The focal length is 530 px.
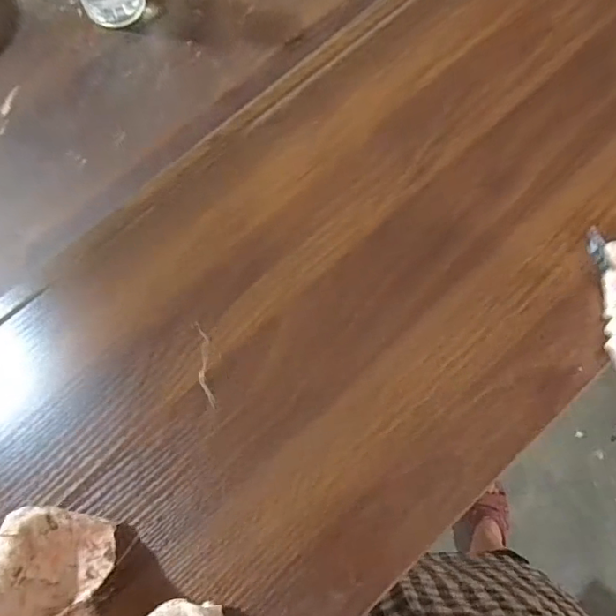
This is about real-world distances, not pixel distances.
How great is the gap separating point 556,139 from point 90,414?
0.422 m

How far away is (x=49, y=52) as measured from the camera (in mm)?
584

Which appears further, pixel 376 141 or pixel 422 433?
pixel 376 141

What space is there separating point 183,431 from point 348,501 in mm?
127

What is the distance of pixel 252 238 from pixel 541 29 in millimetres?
304

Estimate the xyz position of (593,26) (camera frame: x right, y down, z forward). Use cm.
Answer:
(24.6, -23.5, 48.9)

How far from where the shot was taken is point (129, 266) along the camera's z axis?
0.415 m

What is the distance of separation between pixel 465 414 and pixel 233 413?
0.547ft

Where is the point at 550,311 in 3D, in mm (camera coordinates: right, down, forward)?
(181, 5, 392)

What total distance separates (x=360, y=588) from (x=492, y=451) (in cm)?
13.2

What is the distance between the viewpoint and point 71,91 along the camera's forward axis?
56.6 cm

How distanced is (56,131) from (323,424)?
0.399 meters

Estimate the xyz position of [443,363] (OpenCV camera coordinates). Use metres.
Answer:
(0.100, 0.043, 0.383)

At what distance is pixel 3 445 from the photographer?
364 millimetres

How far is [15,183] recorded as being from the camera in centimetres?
53.3

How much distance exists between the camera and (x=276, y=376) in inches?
15.19

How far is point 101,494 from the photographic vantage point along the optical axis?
35.3cm

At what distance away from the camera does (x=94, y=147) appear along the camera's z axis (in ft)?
1.800

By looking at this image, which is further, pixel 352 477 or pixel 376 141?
pixel 376 141

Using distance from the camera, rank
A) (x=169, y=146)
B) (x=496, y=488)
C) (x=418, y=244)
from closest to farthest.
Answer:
(x=418, y=244)
(x=169, y=146)
(x=496, y=488)

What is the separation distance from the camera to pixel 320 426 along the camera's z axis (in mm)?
368

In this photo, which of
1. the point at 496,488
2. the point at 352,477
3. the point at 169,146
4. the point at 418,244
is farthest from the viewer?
the point at 496,488

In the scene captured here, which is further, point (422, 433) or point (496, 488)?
point (496, 488)
